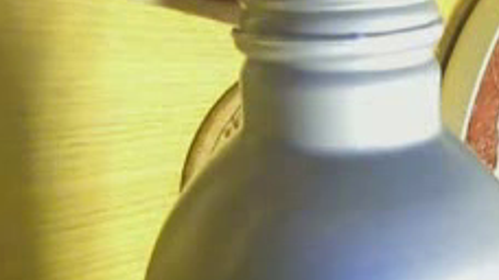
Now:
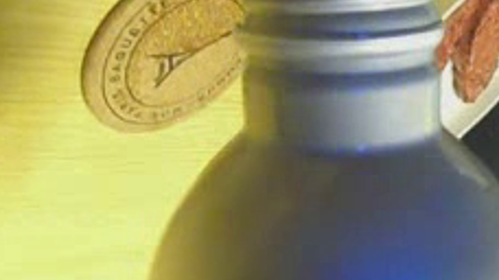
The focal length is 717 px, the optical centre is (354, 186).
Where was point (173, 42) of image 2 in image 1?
hidden
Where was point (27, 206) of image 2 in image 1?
out of view
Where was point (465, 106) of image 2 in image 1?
out of view
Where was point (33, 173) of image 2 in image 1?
out of view
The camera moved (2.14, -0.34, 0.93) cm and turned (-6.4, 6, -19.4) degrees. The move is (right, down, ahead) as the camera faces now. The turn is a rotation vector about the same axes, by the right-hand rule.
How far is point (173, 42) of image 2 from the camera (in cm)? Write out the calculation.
Match in image 1: hidden, so can't triangulate
Estimated depth ≈ 27.9 cm
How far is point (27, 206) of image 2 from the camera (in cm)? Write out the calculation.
Match in image 1: out of view, so can't triangulate
Estimated depth ≈ 28.4 cm
